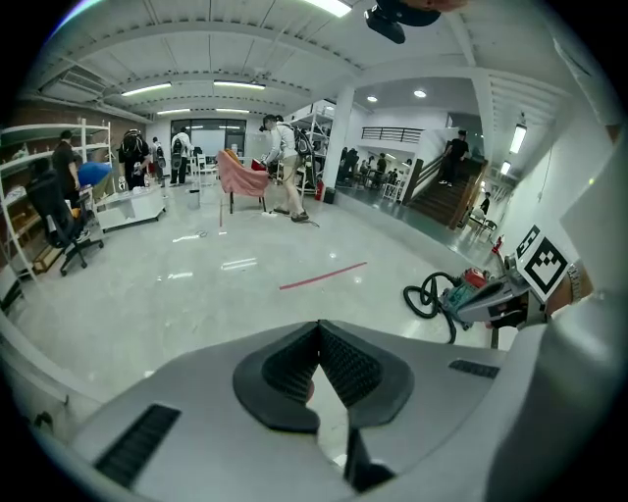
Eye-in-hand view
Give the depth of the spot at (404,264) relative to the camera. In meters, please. 1.577 m.
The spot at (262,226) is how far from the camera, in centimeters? 174.9 cm from the camera.
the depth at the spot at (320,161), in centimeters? It's about 335.9 cm away.
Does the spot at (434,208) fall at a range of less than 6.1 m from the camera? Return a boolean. true
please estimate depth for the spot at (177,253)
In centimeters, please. That's 105.4 cm.
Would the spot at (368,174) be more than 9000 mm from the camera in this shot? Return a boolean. false
